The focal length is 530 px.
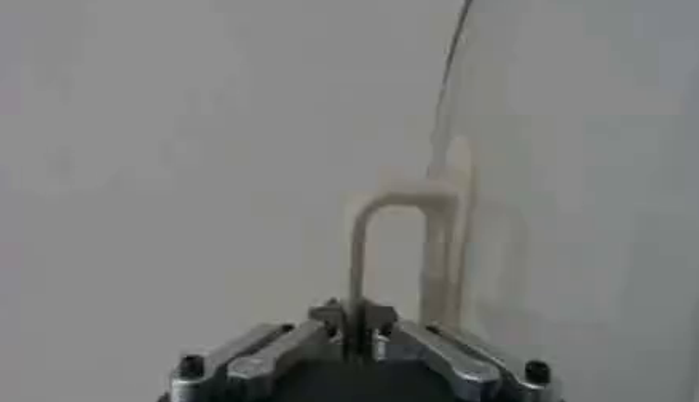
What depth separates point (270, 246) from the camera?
0.600 meters

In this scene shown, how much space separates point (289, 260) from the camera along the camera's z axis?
0.602 m

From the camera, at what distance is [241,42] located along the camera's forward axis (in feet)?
1.823

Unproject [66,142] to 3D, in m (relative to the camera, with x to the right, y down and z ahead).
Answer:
(-0.334, -0.069, 0.599)

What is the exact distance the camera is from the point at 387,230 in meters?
0.584

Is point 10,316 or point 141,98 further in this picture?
point 10,316

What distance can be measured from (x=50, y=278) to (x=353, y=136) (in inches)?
16.40

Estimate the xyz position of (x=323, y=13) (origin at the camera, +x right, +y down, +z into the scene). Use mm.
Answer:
(-28, -197, 544)

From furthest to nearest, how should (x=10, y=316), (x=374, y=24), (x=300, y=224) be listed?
(x=10, y=316), (x=300, y=224), (x=374, y=24)

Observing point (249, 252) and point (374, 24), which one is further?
point (249, 252)

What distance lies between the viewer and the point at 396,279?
0.593 meters

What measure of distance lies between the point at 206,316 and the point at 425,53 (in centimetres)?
39.1

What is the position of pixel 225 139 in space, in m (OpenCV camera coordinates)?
(-0.138, -0.069, 0.580)

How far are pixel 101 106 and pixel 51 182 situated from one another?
118mm

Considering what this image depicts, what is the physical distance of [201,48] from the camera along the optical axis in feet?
1.835

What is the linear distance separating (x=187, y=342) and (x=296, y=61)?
0.358 meters

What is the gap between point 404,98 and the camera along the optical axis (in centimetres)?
55.4

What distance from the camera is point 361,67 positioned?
21.73 inches

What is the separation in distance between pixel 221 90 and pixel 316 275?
23.3 centimetres

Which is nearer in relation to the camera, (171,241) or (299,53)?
(299,53)

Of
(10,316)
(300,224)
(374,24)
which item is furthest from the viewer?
(10,316)

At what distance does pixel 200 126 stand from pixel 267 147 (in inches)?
3.14

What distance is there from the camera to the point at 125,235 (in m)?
0.616
